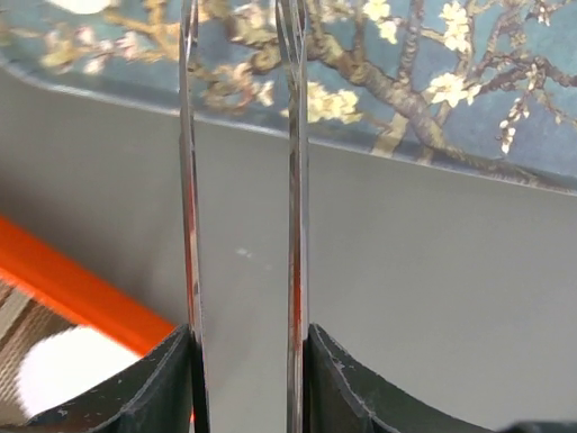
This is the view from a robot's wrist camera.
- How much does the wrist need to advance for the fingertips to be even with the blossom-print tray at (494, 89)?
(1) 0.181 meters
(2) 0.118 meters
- (1)
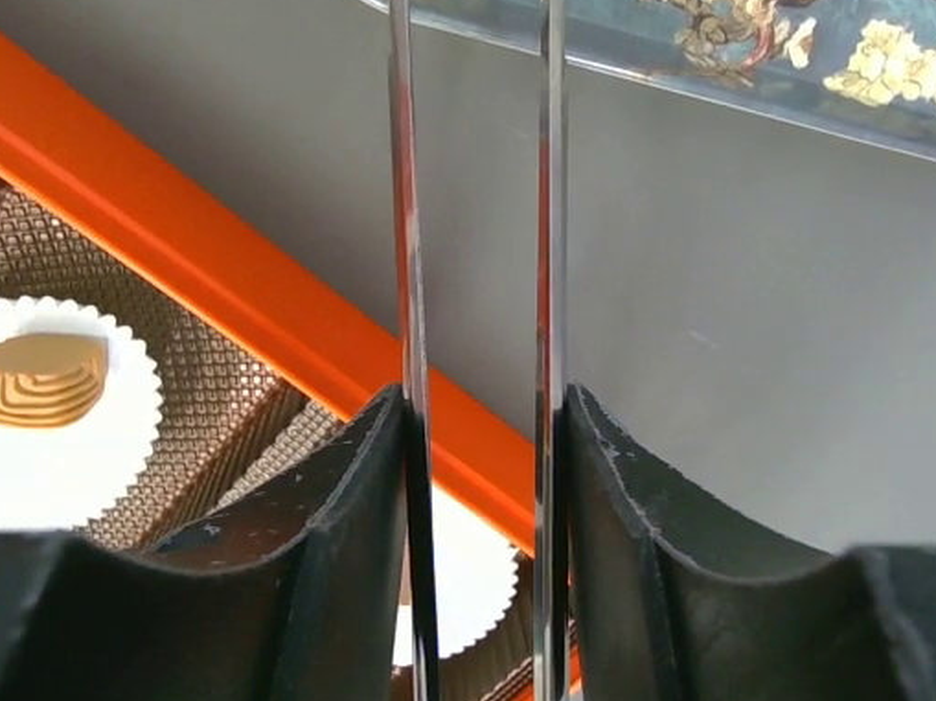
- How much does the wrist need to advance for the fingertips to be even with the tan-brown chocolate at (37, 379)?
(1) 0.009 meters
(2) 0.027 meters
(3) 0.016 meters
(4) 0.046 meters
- (2)
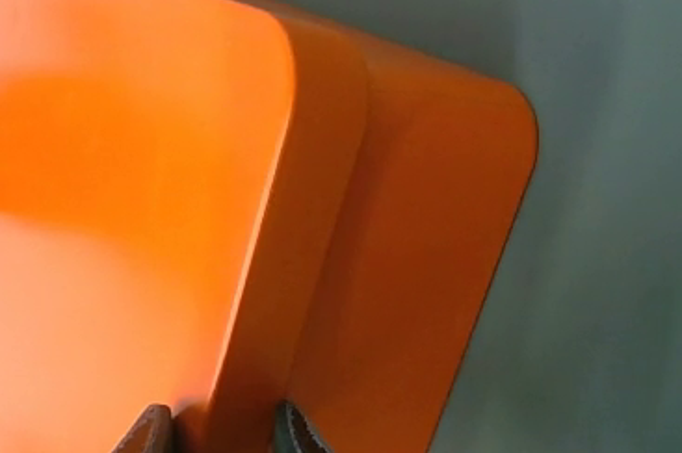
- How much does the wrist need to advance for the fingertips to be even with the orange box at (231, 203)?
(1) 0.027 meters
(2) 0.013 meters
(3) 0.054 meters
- (2)
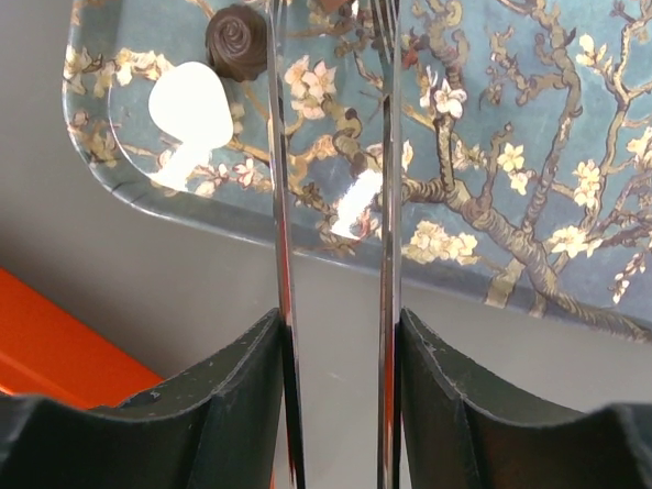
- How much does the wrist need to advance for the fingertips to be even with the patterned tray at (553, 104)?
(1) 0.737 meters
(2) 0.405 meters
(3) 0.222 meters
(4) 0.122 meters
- (4)
